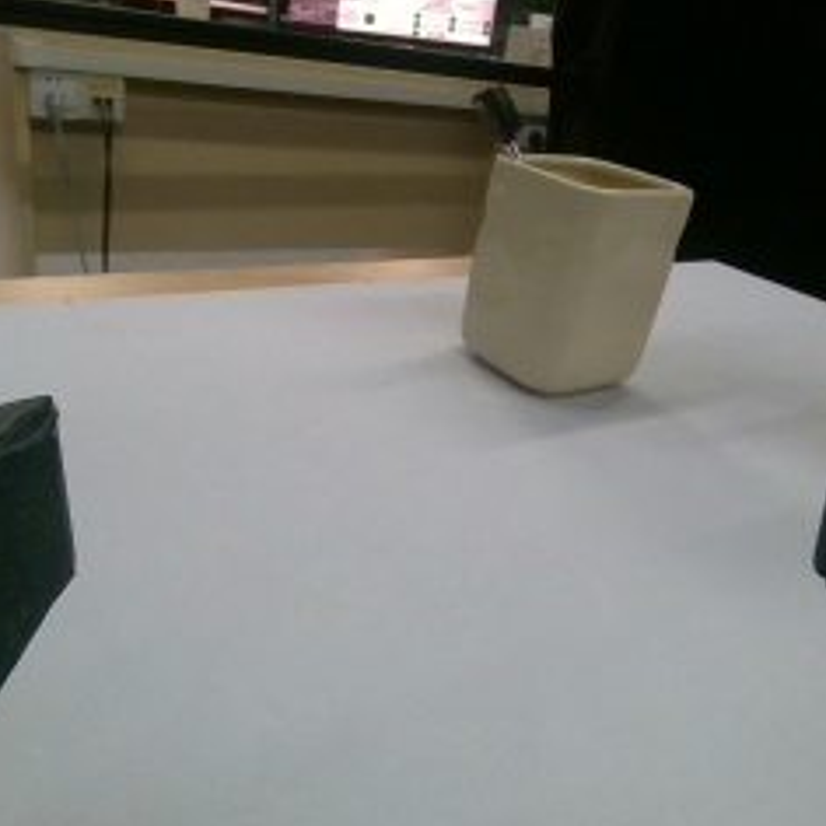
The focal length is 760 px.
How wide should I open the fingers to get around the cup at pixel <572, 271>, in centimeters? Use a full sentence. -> The true width of the cup at pixel <572, 271> is 9.4 cm.
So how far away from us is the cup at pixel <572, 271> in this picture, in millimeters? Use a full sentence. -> From the lens, the cup at pixel <572, 271> is about 357 mm away.
